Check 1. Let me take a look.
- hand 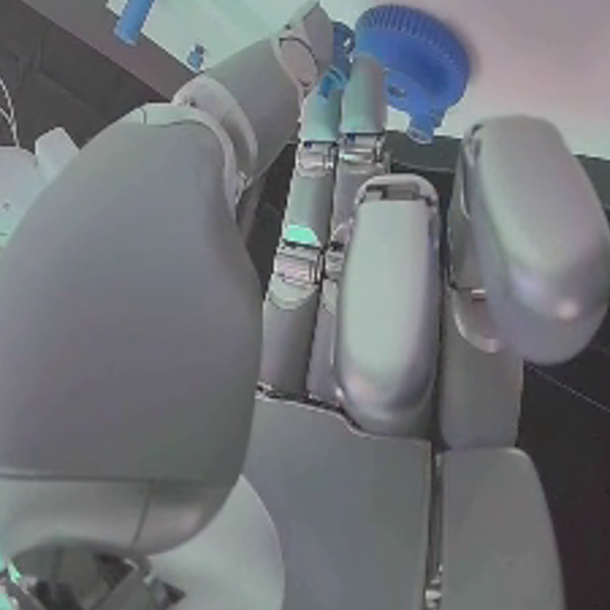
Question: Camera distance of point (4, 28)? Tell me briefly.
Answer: Estimated at 77.7 cm.

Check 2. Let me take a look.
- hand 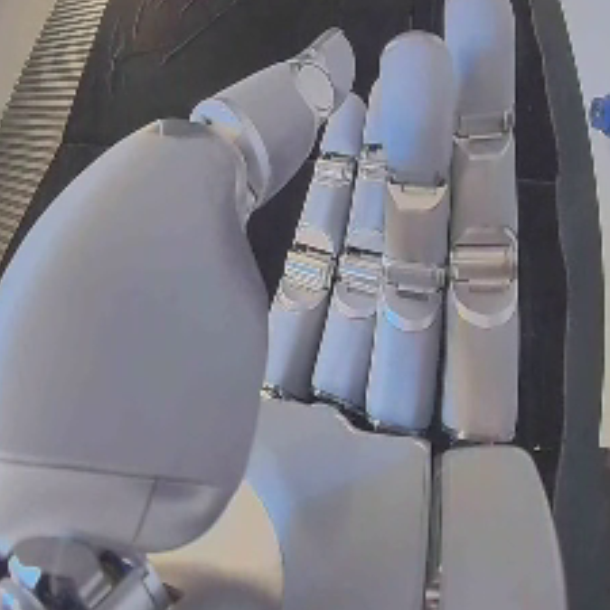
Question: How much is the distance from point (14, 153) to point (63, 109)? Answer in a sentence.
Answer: I'd say 22.6 cm.

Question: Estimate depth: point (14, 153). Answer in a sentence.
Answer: I'd say 91.4 cm.

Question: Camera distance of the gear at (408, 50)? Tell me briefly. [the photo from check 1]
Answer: Roughly 13.3 cm from the viewpoint.

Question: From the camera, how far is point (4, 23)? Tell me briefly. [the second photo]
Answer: Around 109.0 cm.

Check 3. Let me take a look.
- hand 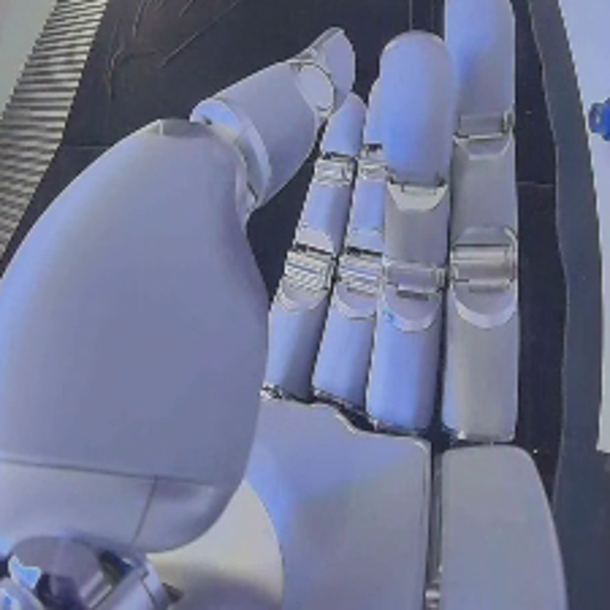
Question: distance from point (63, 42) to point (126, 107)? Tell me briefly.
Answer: Best guess: 50.7 cm.

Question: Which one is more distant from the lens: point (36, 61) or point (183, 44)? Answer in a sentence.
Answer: Point (36, 61), it's more distant.

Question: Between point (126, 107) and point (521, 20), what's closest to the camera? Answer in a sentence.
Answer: That's point (521, 20).

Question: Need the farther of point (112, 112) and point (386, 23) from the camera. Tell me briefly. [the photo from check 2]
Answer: Farther: point (112, 112)

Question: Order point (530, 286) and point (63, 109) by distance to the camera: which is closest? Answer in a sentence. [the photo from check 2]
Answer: Point (530, 286) is closer to the camera.

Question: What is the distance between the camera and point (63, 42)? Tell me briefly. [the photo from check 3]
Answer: 98.0 cm or so.

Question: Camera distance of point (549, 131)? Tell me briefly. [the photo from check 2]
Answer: 65.5 cm or so.

